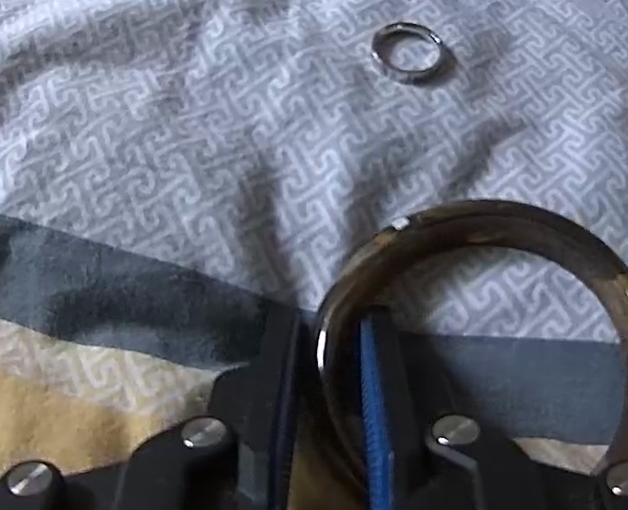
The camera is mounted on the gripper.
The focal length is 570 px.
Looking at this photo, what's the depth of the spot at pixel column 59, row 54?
About 5.8 in.
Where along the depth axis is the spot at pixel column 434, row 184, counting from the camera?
About 5.1 in.
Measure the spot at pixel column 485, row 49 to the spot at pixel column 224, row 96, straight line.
About 3.1 in.
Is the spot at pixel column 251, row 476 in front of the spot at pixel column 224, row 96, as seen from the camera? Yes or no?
Yes.
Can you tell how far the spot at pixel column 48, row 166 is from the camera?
About 5.0 in.
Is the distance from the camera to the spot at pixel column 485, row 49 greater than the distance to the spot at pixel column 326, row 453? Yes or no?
Yes.
